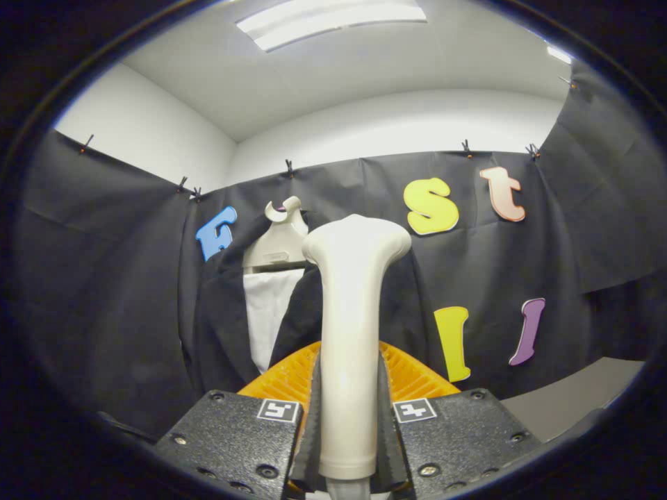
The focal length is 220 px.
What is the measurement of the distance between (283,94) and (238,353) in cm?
200.5

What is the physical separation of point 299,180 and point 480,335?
1.02m

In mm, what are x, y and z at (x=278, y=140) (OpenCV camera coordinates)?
(-475, -1044, 1620)

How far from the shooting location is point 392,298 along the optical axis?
279mm

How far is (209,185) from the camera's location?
1544mm

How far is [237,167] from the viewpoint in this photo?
5.584 ft

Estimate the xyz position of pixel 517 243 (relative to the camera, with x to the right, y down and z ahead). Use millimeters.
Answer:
(652, -31, 599)

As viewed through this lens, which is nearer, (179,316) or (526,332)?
(526,332)

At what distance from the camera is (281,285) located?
317 mm

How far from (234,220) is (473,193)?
1.01 metres

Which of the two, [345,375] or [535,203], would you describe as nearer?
[345,375]

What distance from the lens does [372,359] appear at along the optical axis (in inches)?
3.96

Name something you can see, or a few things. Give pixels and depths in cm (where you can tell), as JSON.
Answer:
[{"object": "pale hanger", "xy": [279, 244]}, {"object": "dark jacket", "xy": [218, 313], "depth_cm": 30.3}, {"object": "cream garment steamer", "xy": [351, 319], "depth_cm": 11.5}]

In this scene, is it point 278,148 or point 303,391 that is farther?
point 278,148

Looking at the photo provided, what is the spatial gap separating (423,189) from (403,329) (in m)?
0.69

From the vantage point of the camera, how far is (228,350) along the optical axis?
0.27 metres

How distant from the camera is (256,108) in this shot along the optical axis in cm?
149.2

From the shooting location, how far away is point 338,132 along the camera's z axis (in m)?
1.36
